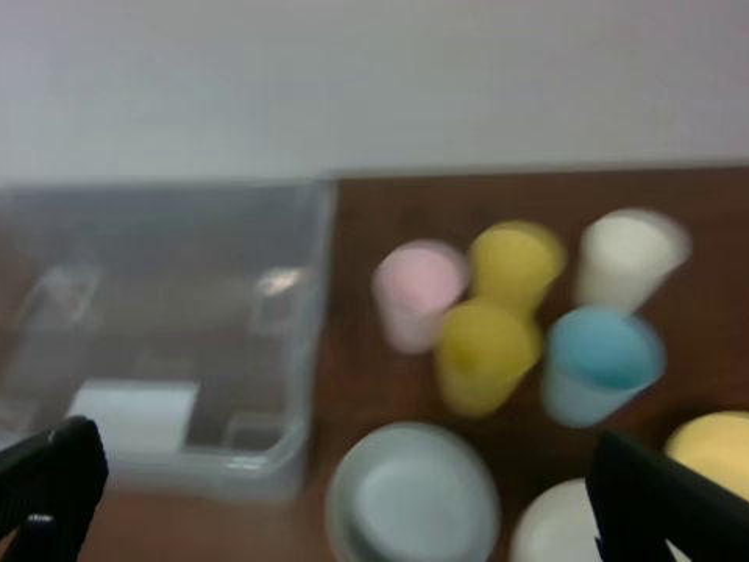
In the direction the gripper is pointing, how far off is the yellow bowl near (x=740, y=447)? No need to be exact. Answer: 230 millimeters
The cup near (x=604, y=364), left of the hand or right of it? Answer: Right
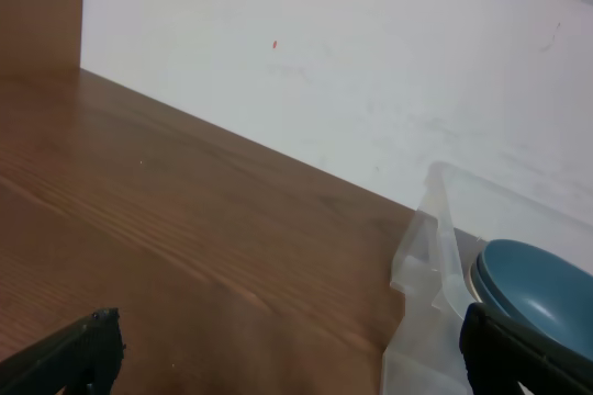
In the direction the gripper is pointing, how far off is the blue bowl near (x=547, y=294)? No need to be exact. Answer: 222 millimeters
The blue bowl, left of the hand or right of it? Answer: Right
